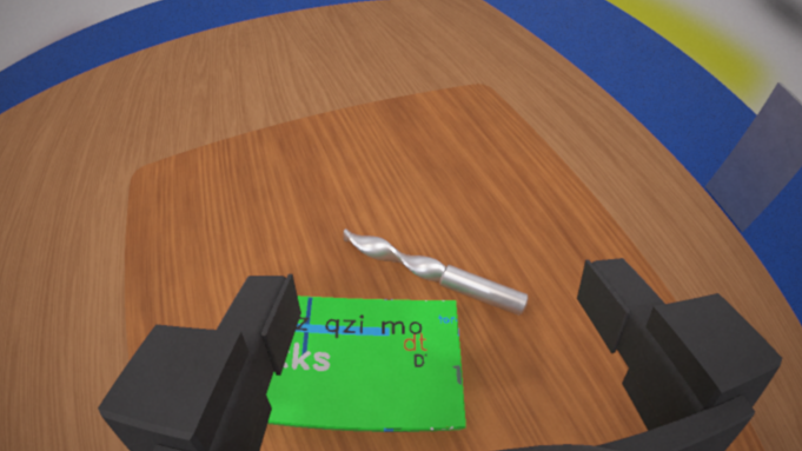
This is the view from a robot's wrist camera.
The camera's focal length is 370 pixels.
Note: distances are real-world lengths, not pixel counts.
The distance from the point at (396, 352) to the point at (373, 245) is 2.5 inches.
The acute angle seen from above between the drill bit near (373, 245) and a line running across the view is 23°.
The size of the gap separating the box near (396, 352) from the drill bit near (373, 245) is 0.3 inches.
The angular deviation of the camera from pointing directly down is 37°.
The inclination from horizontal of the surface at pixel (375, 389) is 0°.
